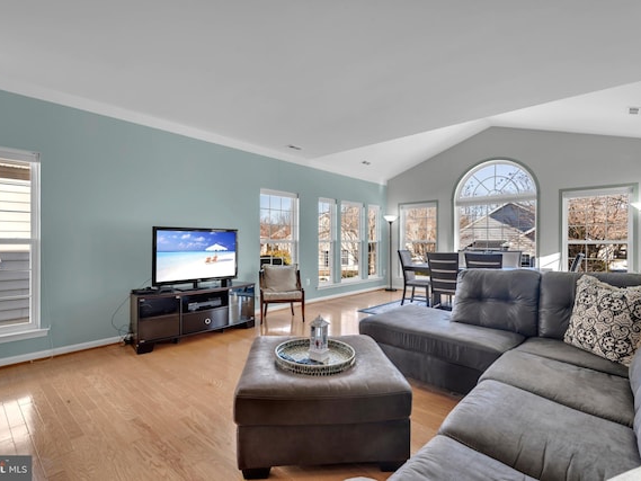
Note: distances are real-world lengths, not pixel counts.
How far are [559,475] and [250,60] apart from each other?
2.93 meters

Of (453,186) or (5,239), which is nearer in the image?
(5,239)

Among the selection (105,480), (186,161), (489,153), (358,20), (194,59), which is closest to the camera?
(105,480)

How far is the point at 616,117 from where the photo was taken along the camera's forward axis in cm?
427

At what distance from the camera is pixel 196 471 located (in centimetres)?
163

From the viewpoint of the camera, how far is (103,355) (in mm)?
3200

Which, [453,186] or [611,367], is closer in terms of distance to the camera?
[611,367]

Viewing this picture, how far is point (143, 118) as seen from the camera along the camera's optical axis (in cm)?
370

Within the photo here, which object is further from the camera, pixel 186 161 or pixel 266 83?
pixel 186 161

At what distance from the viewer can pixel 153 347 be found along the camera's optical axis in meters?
3.42

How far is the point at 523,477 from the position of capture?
3.43 feet

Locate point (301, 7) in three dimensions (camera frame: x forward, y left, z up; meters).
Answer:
(1.94, 0.12, 1.39)

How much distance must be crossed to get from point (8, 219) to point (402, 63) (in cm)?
373

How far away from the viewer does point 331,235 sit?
6.36 m

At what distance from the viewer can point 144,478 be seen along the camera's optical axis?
61.9 inches

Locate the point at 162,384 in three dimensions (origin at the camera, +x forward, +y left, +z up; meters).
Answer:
(2.57, 1.26, -1.15)

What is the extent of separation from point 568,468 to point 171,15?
9.53 ft

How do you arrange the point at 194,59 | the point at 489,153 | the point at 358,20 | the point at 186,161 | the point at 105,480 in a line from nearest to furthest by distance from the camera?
the point at 105,480 < the point at 358,20 < the point at 194,59 < the point at 186,161 < the point at 489,153

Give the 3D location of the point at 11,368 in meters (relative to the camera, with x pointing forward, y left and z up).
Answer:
(2.84, 2.76, -1.15)

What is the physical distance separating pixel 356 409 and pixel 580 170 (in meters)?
5.91

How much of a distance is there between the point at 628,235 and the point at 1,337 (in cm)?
799

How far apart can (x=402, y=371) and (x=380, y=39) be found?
2.49m

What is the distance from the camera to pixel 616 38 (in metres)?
2.24
